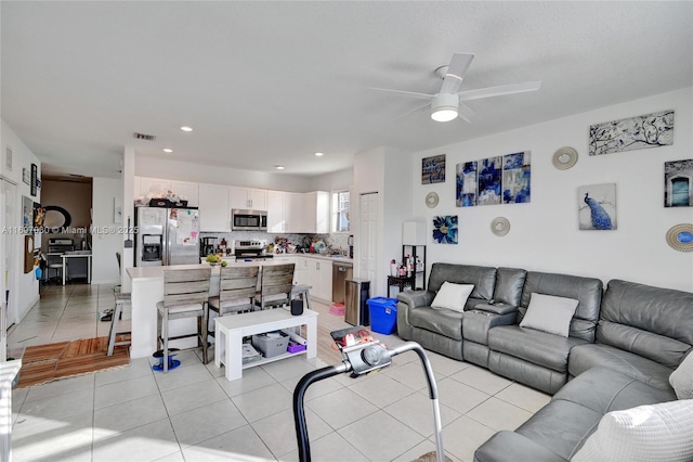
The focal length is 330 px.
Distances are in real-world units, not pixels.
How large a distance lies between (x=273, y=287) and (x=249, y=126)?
6.49 feet

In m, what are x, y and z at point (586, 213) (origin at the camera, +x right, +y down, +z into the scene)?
(2.51, -0.19, 3.41)

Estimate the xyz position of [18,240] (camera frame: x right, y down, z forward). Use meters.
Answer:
(-4.81, 0.14, 4.80)

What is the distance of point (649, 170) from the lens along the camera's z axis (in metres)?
3.04

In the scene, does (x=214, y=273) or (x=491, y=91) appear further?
(x=214, y=273)

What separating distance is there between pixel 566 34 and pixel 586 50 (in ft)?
1.04

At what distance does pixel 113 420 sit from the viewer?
2.44 m

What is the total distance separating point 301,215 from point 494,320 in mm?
4964

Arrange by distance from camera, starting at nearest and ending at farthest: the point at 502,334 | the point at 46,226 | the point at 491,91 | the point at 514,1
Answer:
the point at 514,1 → the point at 491,91 → the point at 502,334 → the point at 46,226

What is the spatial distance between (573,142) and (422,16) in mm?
2574

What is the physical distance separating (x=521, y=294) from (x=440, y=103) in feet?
7.95

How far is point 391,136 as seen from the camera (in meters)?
4.32

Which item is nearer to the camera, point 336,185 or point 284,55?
point 284,55

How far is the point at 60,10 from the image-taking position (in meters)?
1.91

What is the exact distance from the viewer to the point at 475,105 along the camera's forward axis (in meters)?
3.26

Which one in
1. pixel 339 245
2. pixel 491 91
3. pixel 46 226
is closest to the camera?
pixel 491 91

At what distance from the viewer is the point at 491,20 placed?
6.36 ft

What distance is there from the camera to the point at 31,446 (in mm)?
2129

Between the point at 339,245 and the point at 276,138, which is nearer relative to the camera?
the point at 276,138

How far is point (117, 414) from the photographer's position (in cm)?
250

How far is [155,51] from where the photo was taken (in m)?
2.33

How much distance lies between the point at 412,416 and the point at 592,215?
2721mm

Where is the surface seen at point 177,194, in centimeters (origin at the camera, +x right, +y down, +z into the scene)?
(-302, -65, 582)
